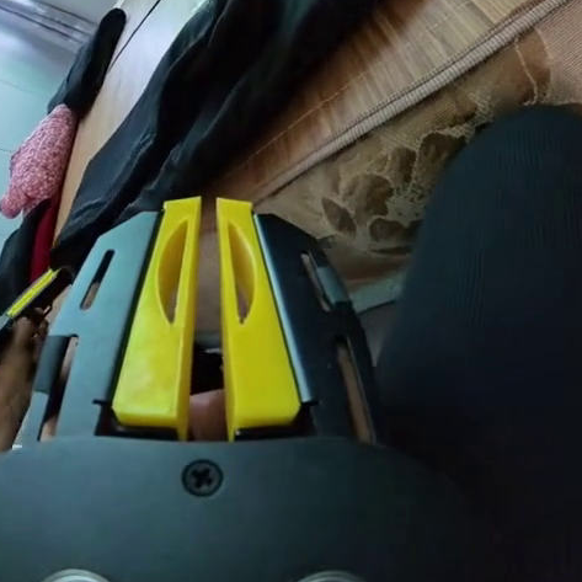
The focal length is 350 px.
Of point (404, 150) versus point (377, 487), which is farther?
point (404, 150)

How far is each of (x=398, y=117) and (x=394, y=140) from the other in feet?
0.07

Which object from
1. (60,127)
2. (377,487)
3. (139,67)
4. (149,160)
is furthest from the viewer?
(60,127)

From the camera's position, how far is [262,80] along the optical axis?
29.3 cm

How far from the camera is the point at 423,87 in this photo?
231mm

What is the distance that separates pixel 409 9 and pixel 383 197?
0.566ft

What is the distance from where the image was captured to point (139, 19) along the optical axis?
0.85m

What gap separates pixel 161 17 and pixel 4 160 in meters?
1.99

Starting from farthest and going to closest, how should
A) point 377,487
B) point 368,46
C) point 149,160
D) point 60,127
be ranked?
point 60,127, point 149,160, point 368,46, point 377,487

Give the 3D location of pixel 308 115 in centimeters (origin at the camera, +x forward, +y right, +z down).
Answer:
(30.2, 2.2, -16.4)

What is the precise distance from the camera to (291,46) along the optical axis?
0.27 m

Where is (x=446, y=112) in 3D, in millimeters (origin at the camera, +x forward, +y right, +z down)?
(236, 127, -129)

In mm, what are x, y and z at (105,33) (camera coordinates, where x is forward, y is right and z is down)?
(967, -699, -1007)

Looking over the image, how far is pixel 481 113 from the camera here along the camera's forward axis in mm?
227

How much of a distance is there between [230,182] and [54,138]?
1192 millimetres

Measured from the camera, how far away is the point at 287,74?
28.9 cm

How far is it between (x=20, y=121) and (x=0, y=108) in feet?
0.65

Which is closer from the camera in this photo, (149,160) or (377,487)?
(377,487)

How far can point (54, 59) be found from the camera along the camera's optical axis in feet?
6.91

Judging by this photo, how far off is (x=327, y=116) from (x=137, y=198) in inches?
10.71

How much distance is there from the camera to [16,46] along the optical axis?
5.920 ft

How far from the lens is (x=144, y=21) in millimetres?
803

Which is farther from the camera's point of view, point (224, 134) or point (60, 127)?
point (60, 127)
